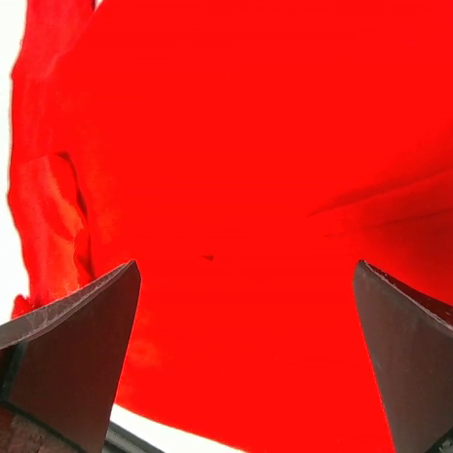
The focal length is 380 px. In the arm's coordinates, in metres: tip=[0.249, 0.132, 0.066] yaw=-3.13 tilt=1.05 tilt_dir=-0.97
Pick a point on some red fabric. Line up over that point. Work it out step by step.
Red fabric: at (246, 141)
Spot straight below the gripper: (319, 257)
Error right in the image ≈ -0.044 m
Error up in the image ≈ 0.061 m
Image right, in the arm's axes = (cos(yaw), sin(yaw)) = (cos(-3.13), sin(-3.13)) = (-1.000, -0.012)
Image up, in the arm's axes = (-sin(yaw), cos(yaw)) = (0.012, -1.000)
Move = error right × image right + error up × image up = -0.044 × (-1.000, -0.012) + 0.061 × (0.012, -1.000) = (0.045, -0.060) m
Goal = tip + move = (0.249, 0.132) + (0.045, -0.060) = (0.294, 0.072) m
Length of the move = √(0.045² + (-0.060)²) = 0.075 m
Lined up before the move (within 0.02 m)? 0.075 ≥ 0.02, so no
